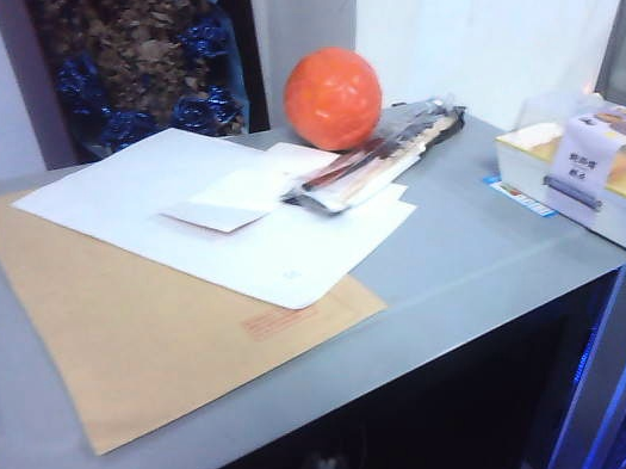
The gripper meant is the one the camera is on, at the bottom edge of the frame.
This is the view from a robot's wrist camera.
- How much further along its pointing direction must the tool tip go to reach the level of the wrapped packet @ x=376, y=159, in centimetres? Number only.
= 31.4
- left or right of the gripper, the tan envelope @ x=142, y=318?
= left
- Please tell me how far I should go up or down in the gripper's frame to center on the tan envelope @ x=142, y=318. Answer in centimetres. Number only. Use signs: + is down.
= 7.5
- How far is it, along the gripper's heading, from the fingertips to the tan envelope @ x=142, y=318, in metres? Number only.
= 0.144
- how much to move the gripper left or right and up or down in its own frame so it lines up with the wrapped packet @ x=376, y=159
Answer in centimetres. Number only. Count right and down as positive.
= [0.4, 5.6]
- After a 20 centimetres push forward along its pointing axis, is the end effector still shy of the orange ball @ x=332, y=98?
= yes
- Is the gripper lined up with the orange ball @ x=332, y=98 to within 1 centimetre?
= no
